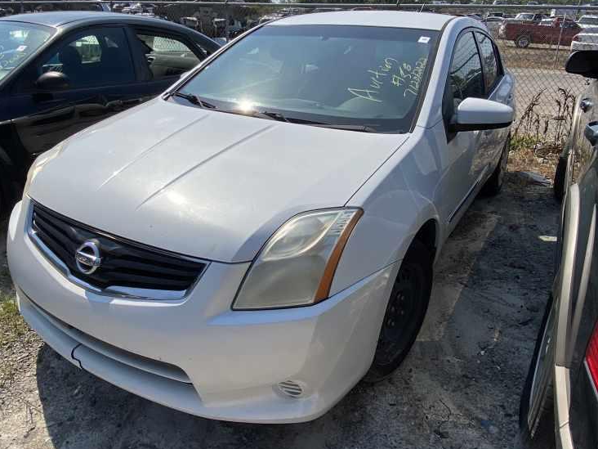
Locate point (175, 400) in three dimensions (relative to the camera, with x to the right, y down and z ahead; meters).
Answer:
(-0.44, 0.61, 1.72)

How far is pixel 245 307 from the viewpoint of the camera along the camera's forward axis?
1608 mm

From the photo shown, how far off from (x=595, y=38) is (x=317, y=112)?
52.5 ft

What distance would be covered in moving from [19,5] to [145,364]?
37.9 ft

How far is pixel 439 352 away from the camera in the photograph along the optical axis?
253cm

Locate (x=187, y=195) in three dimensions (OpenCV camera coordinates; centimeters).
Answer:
(-42, -11, 181)

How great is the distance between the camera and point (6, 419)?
6.90ft

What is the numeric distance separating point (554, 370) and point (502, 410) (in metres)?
0.88

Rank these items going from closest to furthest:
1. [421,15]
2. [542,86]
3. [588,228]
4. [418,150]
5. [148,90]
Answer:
[588,228], [418,150], [421,15], [148,90], [542,86]

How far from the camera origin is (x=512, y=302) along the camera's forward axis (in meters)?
2.99

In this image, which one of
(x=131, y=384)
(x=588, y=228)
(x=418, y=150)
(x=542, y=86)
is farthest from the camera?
(x=542, y=86)

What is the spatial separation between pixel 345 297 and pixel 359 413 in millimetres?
755

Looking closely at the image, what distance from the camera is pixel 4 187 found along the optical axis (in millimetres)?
3451

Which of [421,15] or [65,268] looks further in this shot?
[421,15]

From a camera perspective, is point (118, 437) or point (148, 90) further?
point (148, 90)

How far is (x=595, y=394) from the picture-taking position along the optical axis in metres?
1.03

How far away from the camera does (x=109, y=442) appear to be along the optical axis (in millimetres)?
2008

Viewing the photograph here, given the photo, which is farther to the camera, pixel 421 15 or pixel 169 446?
pixel 421 15

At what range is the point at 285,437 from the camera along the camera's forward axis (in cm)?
205

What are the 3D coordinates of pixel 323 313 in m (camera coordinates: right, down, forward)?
(0.08, 0.30, 1.62)

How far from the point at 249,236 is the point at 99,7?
602 inches

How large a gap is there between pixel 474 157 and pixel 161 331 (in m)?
2.30

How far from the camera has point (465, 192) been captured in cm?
306
